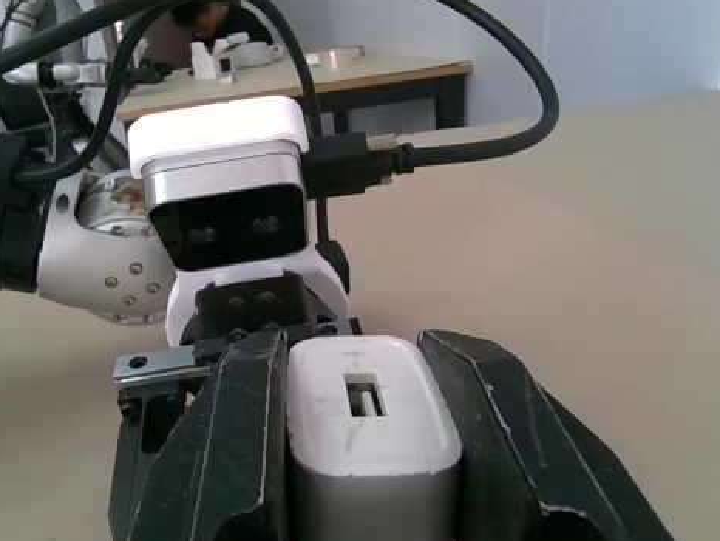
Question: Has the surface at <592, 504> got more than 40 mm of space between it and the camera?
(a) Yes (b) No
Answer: (a)

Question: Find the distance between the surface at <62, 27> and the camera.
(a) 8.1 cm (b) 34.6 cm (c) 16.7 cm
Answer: (c)

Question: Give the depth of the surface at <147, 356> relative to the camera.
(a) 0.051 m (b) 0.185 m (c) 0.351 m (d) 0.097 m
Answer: (b)

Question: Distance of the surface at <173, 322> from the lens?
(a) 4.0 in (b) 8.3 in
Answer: (b)

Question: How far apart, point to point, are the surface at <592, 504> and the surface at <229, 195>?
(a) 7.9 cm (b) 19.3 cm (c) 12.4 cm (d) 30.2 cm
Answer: (c)

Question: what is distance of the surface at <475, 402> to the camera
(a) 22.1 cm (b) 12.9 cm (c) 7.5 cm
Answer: (c)

